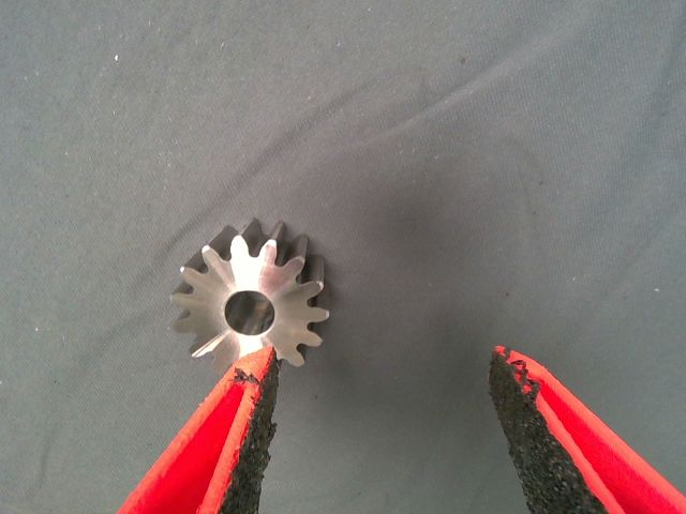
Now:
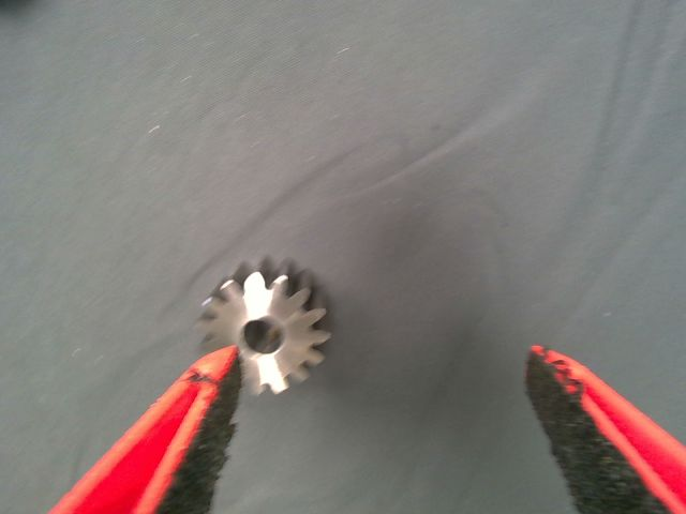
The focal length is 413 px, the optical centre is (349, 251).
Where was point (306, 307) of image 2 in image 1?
[301, 280]
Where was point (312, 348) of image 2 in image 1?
[307, 329]
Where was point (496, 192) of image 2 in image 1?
[533, 142]
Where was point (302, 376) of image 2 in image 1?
[297, 361]
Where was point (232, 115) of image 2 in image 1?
[211, 42]
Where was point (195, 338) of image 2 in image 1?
[173, 315]
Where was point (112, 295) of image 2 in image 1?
[74, 264]
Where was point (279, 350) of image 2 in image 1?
[269, 331]
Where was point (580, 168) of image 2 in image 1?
[636, 113]
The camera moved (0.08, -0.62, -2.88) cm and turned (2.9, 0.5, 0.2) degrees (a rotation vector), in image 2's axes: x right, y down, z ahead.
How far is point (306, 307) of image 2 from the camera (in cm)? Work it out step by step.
Match in image 1: (301, 280)
Lens distortion: small
Without the rotation = (301, 280) rotated by (-2.9, -0.5, -0.2) degrees = (297, 301)
Shift in x = 297 - 306 = -9 px, too small to triangulate
Depth by eye ≈ 15.8 cm
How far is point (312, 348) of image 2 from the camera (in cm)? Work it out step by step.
Match in image 1: (307, 329)
Lens distortion: small
Without the rotation = (307, 329) rotated by (-2.9, -0.5, -0.2) degrees = (303, 351)
Shift in x = 303 - 312 = -9 px, too small to triangulate
Depth by eye ≈ 16.1 cm
